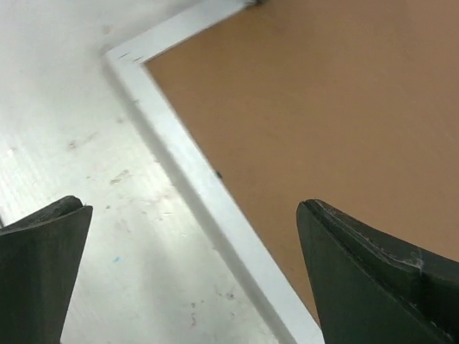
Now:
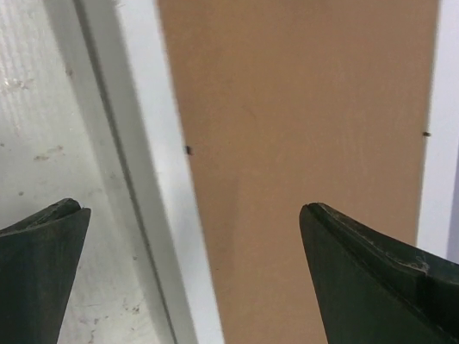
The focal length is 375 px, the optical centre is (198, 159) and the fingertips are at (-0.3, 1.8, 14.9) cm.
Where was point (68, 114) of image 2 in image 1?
[126, 147]
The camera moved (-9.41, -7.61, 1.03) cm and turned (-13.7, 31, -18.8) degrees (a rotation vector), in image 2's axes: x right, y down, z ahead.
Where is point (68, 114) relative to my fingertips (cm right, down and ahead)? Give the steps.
Match in image 1: (126, 147)
Lens distortion: small
Corrected for the turn = (126, 147) rotated by (13.7, -31, 18.8) degrees = (-116, -39)
Disparity in x = -116 - 68 = -184 px
Pixels from centre = -116 - 198 = -314 px
Depth = (focal length * move right - pixels from centre * move ahead) / disparity = (375 * (-9.41) - (-314) * 1.03) / (-184) = (-3528.75 - (-323.42)) / (-184) = -3205.33 / (-184) = 17.4 cm
Right of the camera = (x - centre x) * depth / focal length = (68 - 198) * 17.4 / 375 = -6.0 cm
Down from the camera = (y - centre y) * depth / focal length = (114 - 159) * 17.4 / 375 = -2.1 cm
From the fingertips = (right, down, depth) - fingertips = (-6.0, -2.1, 17.4) - (-0.3, 1.8, 14.9) = (-5.7, -3.9, 2.5) cm
Between the fingers? no
